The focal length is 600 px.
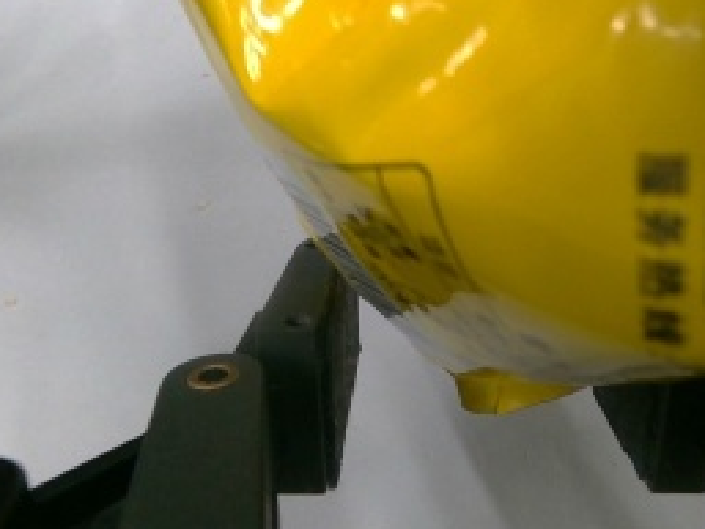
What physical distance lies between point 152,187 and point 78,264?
3.1 cm

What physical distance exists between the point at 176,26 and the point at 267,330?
0.642 ft

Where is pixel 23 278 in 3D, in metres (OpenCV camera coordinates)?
(-0.093, 0.004, 0.182)

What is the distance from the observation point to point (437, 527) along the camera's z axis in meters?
0.122

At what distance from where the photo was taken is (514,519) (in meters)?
0.119

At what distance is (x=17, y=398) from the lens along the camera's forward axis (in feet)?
0.528

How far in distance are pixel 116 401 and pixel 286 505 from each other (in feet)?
0.172

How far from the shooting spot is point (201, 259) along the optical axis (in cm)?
17.3

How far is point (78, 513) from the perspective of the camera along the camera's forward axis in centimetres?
6.7

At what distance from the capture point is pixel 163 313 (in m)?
0.166

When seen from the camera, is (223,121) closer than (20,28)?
Yes

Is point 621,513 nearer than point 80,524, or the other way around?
point 80,524

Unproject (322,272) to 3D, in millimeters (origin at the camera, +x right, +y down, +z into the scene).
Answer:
(-4, 1, 91)

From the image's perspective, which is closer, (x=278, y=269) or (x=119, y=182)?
(x=278, y=269)

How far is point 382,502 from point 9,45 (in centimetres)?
23.2

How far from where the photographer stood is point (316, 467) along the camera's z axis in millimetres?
77

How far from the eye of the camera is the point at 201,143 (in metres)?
0.199
